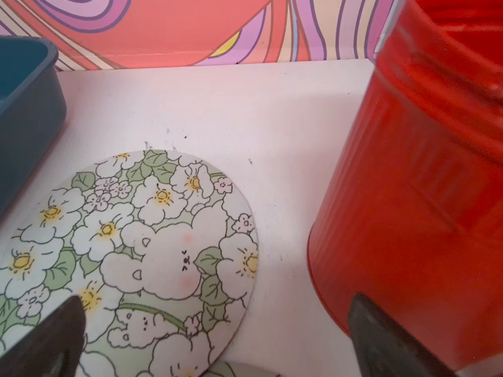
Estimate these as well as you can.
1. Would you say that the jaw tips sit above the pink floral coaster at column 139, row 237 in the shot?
No
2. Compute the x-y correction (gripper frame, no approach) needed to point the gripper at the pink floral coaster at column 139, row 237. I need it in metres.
Left by 0.061 m, down by 0.052 m
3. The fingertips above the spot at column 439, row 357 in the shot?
Yes
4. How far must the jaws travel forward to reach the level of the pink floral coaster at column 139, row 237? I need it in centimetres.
Approximately 9.0 cm
